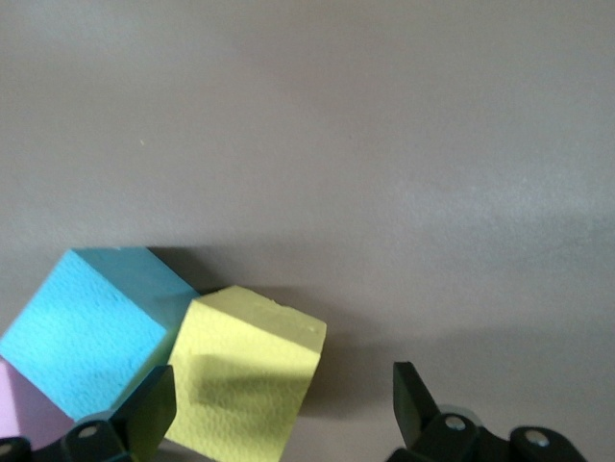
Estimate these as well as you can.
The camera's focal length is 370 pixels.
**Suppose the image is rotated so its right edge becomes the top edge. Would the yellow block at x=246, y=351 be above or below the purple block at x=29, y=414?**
Above.

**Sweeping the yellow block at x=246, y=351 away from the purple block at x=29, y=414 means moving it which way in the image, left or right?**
Right.

